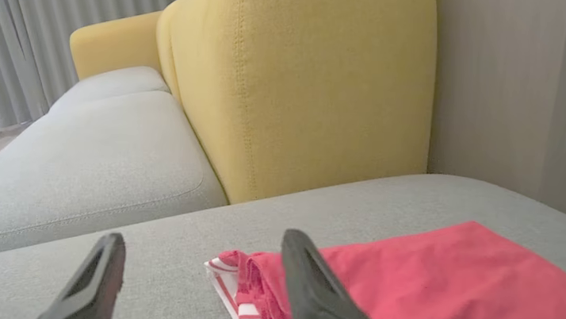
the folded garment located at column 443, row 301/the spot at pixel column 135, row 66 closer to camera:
folded garment located at column 443, row 301
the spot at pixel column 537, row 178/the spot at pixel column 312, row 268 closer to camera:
spot at pixel column 312, row 268
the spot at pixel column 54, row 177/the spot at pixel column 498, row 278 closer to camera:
spot at pixel column 498, row 278
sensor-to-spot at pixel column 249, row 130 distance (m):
0.57
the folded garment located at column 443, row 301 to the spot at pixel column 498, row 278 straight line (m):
0.05
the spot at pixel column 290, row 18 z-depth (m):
0.53
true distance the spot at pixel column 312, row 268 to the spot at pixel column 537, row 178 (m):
0.53
